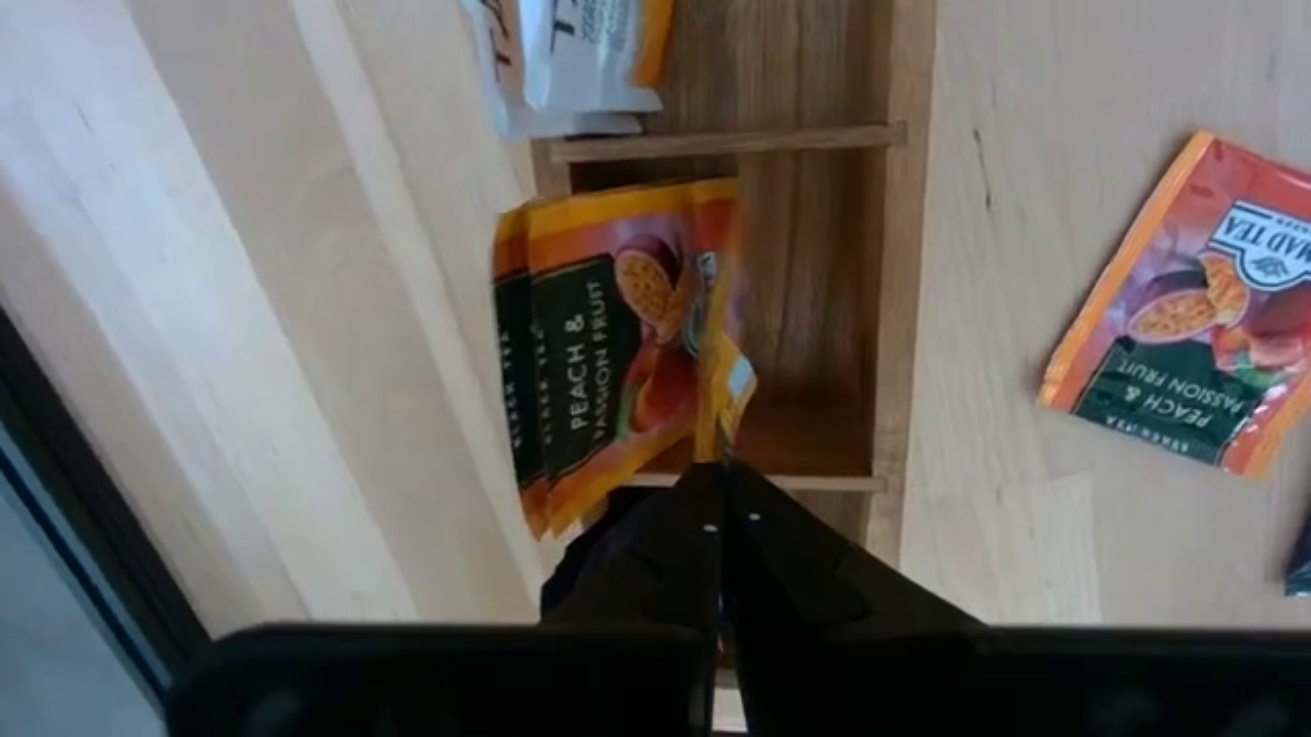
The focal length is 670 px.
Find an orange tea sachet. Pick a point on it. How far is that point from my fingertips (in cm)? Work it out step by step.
Where the fingertips would meet: at (723, 490), depth ≈ 11.0 cm
Orange tea sachet: at (1180, 361), depth ≈ 17.5 cm
Ahead = object depth - fingertip depth = 17.5 - 11.0 = 6.5 cm
Right of the fingertips ≈ 12.9 cm
Down from the fingertips ≈ -2.3 cm
Straight-line distance = sqrt(ahead^2 + right^2 + down^2) = sqrt(6.5^2 + 12.9^2 + (-2.3)^2) = 14.6 cm
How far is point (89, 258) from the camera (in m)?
0.214
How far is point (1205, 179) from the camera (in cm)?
16.1
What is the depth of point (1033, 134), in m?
0.165
